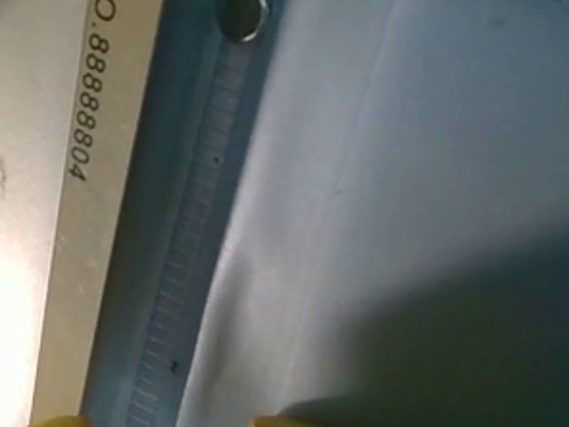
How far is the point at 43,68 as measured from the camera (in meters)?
0.082

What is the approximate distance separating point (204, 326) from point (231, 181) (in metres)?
0.019

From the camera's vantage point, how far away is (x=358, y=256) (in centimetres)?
7.8

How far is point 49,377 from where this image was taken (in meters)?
0.103

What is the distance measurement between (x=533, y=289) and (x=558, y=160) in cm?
1.2

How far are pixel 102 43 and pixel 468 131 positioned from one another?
38 millimetres

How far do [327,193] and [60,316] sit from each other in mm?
42

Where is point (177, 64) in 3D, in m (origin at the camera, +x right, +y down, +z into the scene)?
(-0.011, -0.016, 0.079)

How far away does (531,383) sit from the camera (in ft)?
0.249

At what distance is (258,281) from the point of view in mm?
85

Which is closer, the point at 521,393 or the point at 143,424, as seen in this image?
the point at 521,393

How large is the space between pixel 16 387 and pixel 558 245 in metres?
0.076

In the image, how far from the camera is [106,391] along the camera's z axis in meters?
0.101

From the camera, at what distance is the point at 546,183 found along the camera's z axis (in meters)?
0.069

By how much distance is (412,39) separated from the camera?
0.069 metres

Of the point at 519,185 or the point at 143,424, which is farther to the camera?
the point at 143,424

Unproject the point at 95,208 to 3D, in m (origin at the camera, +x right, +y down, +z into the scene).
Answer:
(-0.022, -0.001, 0.087)

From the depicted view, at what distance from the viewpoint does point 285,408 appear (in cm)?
8.9

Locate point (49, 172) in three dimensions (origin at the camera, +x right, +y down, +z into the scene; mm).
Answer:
(-28, -5, 88)
